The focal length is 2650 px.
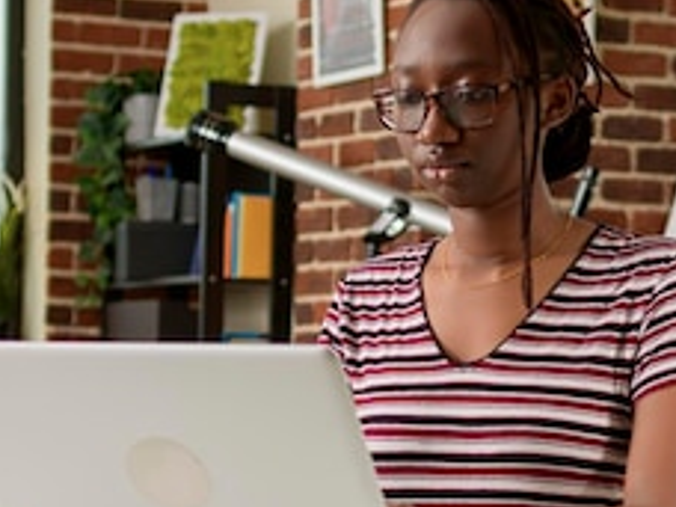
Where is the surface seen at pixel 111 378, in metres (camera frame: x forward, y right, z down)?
(1.95, -0.17, 0.09)

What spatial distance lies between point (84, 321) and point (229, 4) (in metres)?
0.99

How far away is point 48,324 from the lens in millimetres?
7508

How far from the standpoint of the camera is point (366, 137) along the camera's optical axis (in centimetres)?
583

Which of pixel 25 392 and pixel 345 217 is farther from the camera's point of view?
pixel 345 217

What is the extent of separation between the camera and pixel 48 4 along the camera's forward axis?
7.54m

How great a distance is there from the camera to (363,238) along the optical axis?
5533 mm

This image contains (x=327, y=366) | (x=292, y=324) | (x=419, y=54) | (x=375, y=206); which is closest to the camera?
(x=327, y=366)

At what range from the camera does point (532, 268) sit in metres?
2.54

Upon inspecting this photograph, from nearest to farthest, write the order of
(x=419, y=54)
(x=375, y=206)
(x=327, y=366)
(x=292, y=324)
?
(x=327, y=366) → (x=419, y=54) → (x=375, y=206) → (x=292, y=324)

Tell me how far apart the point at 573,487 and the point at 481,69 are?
396mm

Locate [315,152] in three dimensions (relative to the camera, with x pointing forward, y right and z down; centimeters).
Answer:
(607, -5, -23)

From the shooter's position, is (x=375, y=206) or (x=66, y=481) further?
(x=375, y=206)

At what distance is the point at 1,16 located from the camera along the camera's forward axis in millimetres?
7756

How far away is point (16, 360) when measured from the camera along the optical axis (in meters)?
1.99

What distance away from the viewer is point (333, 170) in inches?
221

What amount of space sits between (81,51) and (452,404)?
5.19 m

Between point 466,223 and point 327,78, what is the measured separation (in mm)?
3464

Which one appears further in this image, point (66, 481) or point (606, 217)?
point (606, 217)

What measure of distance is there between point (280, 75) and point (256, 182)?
0.35 meters

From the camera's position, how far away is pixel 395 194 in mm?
5358

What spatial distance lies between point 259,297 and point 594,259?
4630mm

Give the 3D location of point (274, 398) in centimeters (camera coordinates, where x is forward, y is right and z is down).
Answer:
(189, -5, 10)
